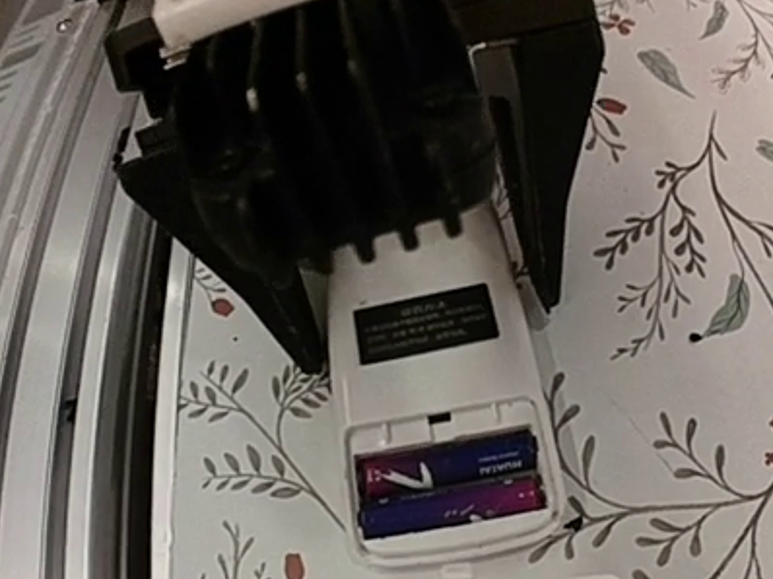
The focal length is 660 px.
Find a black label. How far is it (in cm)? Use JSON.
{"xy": [443, 319], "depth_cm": 17.5}
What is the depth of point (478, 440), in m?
0.162
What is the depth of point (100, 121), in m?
0.260
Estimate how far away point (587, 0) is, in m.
0.129
